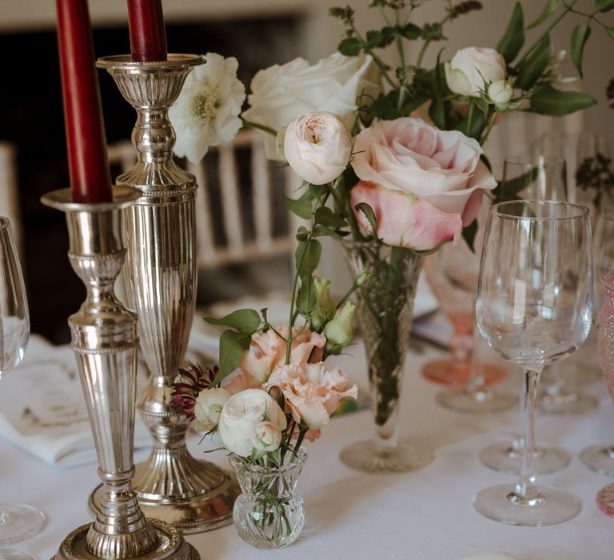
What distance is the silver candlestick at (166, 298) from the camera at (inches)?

around 35.3 in

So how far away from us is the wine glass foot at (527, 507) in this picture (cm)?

around 92.4 cm

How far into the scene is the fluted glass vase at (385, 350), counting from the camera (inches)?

around 38.5 in

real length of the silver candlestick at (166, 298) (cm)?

around 30.4 cm

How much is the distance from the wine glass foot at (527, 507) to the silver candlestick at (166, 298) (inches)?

around 10.9 in

